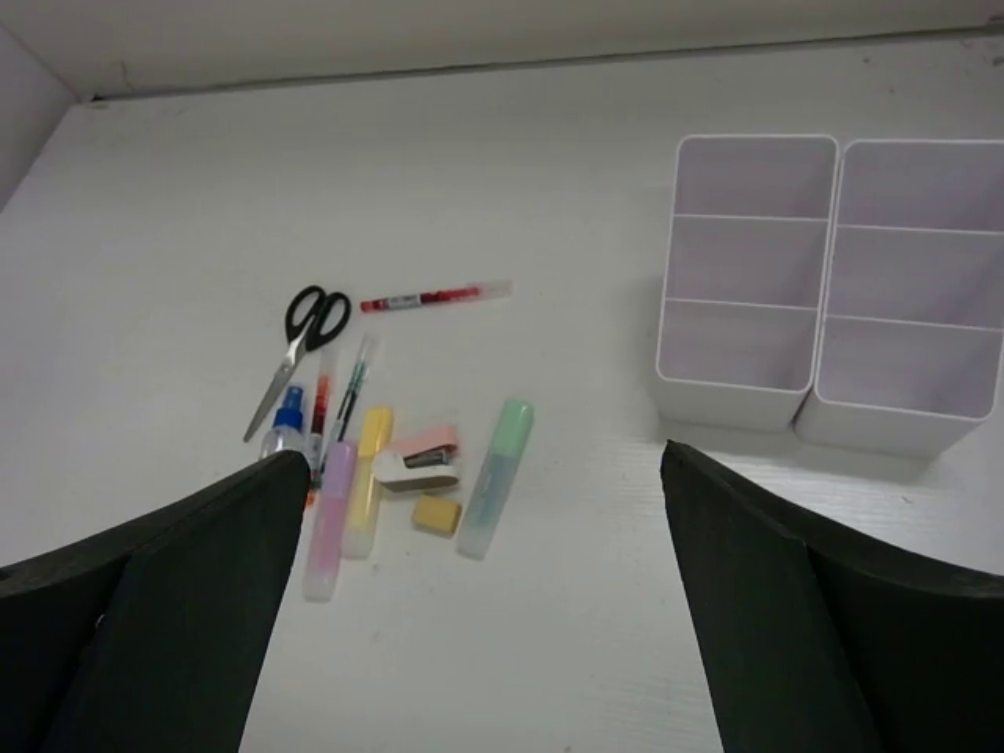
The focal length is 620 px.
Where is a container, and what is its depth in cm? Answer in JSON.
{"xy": [755, 195], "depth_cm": 42.0}
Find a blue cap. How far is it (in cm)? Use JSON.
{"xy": [291, 411], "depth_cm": 51.1}
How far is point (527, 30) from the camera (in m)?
0.66
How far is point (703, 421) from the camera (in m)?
0.45
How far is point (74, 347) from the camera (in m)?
0.63
